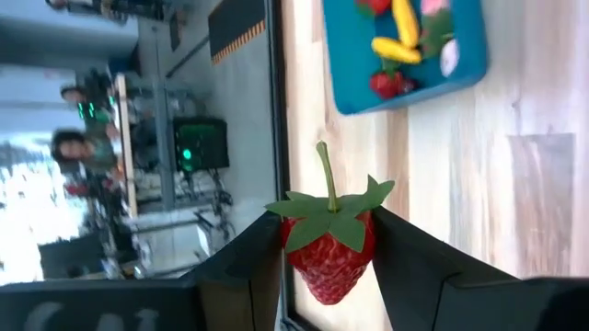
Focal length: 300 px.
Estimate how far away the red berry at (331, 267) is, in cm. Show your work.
Actual span ~ 2.5 cm
Edge pixels: (306, 282), (374, 244)
Apparent span = sqrt((374 - 306)**2 + (282 - 244)**2) = 78 px
Distance = focal length * actual span / apparent span = 300 * 2.5 / 78 = 9.6 cm
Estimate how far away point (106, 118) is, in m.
2.836
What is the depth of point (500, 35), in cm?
23.5
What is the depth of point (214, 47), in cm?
292.6
